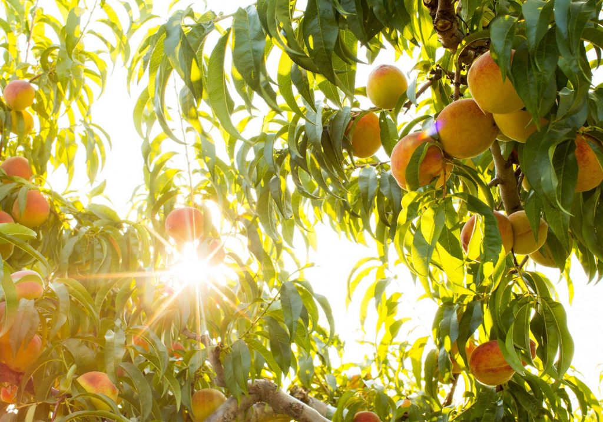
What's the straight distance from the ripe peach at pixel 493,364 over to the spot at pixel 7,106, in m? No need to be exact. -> 0.92
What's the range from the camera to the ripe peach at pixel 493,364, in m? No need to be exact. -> 1.07
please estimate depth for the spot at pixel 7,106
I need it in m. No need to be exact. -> 1.41
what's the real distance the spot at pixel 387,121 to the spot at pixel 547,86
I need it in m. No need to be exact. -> 0.27
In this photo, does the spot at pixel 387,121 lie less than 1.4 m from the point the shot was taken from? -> Yes
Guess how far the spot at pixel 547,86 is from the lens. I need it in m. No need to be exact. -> 0.76
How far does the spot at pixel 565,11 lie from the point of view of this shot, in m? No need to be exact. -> 0.72
